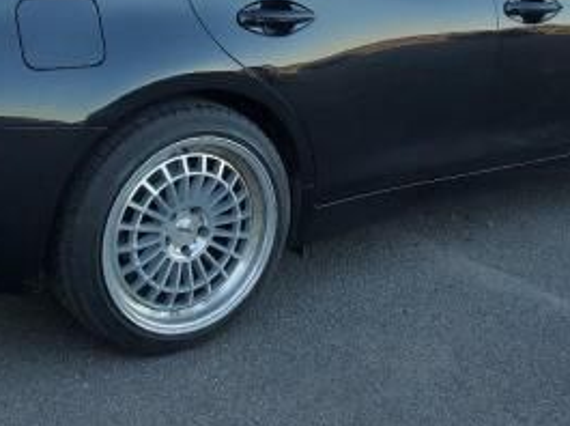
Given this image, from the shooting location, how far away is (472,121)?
158 inches

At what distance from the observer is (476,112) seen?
4.00 m

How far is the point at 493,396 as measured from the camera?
10.7 feet

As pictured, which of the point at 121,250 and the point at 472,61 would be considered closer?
the point at 121,250

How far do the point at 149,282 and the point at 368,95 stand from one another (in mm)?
930

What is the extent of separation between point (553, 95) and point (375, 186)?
2.85ft

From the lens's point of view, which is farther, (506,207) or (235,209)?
(506,207)

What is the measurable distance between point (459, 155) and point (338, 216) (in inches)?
21.2

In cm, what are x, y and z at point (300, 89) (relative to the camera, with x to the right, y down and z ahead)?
(5, -38, 346)

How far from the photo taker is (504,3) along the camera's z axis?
156 inches

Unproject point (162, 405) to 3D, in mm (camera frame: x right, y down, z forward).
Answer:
(-336, 523, 3157)

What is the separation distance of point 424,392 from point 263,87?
39.3 inches

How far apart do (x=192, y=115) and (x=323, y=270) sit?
1047mm

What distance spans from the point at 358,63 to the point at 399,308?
83cm

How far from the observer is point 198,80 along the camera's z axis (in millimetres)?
3216

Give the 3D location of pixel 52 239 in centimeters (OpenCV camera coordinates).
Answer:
(-65, 7, 319)

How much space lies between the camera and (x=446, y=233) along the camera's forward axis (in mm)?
4468

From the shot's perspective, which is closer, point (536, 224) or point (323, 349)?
point (323, 349)

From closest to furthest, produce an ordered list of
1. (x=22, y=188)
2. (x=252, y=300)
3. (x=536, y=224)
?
(x=22, y=188) → (x=252, y=300) → (x=536, y=224)

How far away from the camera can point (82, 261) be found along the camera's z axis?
10.5ft

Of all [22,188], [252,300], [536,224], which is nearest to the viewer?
[22,188]

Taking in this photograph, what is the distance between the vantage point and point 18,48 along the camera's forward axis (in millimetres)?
2914

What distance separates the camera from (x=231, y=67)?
10.7 feet
